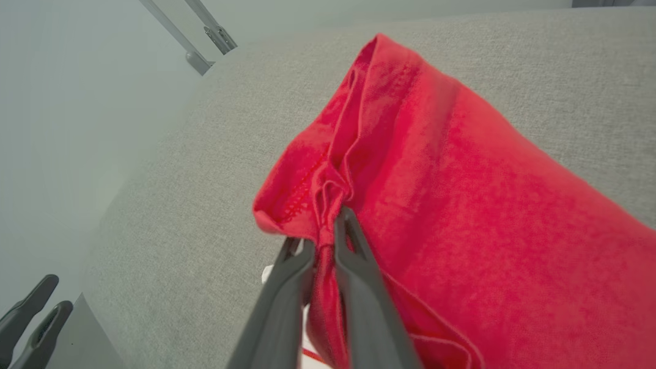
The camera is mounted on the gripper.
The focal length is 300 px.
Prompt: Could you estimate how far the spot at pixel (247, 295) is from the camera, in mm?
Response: 250 millimetres.

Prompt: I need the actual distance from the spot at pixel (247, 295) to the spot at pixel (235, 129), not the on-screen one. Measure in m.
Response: 0.219 metres.

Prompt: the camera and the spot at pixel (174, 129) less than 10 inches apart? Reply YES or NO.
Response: NO.

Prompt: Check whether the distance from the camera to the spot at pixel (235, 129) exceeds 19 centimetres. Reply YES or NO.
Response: YES.

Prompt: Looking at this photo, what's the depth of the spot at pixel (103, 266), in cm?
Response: 35.9 centimetres.

